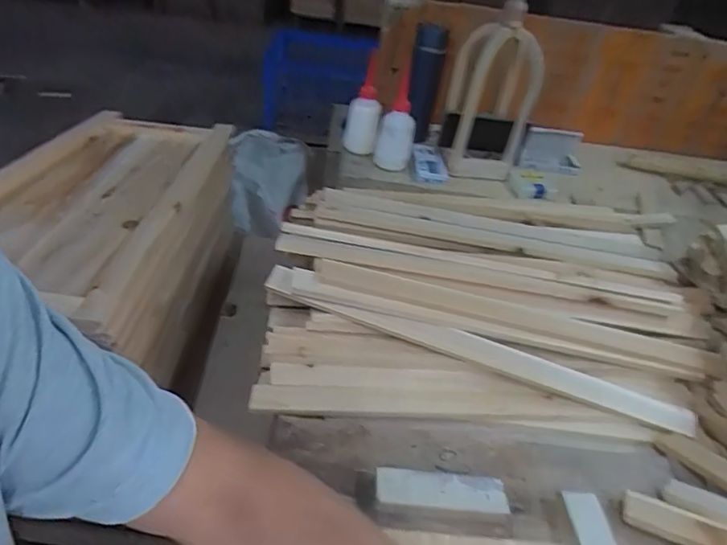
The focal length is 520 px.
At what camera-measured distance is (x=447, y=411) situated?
0.51m

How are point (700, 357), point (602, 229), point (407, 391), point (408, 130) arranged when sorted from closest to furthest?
point (407, 391)
point (700, 357)
point (602, 229)
point (408, 130)

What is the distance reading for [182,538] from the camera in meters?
0.28

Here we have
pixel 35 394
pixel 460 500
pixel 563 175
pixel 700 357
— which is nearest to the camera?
pixel 35 394

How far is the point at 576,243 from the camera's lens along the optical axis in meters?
0.67

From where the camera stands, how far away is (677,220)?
86.6 centimetres

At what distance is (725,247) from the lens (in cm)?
60.5

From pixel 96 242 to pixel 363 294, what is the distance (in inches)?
12.63

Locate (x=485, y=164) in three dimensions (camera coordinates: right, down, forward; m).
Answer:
(0.227, -0.201, 0.963)

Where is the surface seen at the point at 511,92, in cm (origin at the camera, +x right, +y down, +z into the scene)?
(29.2, -35.5, 101.7)

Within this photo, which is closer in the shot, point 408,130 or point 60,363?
point 60,363

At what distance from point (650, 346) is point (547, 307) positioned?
0.416 ft

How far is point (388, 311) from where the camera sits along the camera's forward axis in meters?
0.52

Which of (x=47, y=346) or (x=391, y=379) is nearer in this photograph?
(x=47, y=346)

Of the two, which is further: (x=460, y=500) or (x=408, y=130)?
(x=408, y=130)

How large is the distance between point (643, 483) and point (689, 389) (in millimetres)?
187

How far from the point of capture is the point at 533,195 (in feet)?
3.10

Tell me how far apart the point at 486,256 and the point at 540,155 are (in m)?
0.54

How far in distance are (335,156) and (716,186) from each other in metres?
1.10

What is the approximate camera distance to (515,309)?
1.795 ft

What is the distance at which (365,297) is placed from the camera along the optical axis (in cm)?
52.0

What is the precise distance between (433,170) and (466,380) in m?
0.53

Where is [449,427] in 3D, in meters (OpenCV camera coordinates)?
(0.082, 0.148, 0.493)
